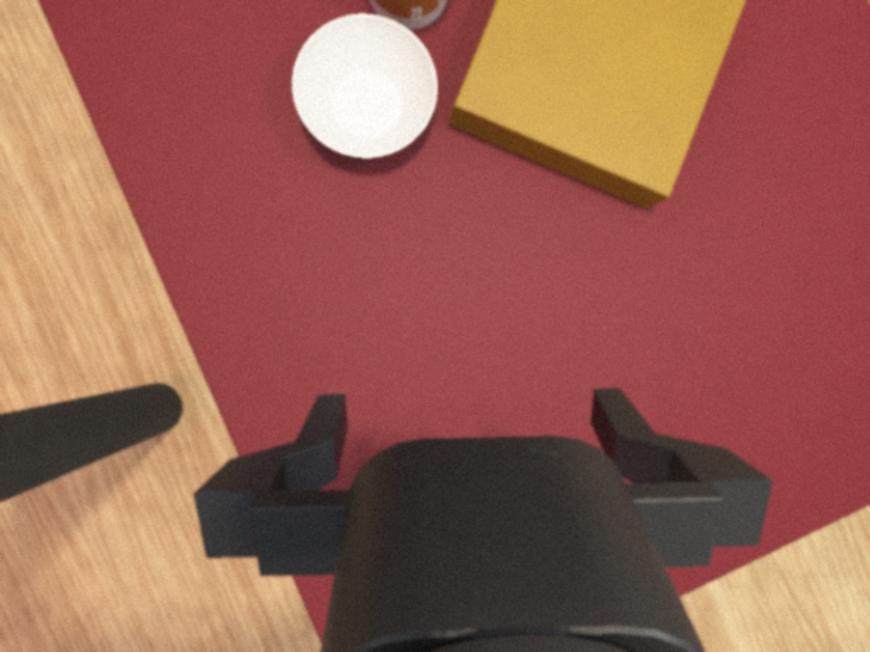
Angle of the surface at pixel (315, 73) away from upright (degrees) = 35 degrees
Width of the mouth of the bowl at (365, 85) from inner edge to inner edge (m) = 0.09 meters
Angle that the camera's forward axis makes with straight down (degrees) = 4 degrees
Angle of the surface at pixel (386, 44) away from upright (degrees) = 35 degrees
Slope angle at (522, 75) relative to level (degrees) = 0 degrees
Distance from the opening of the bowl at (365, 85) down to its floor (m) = 0.03 meters
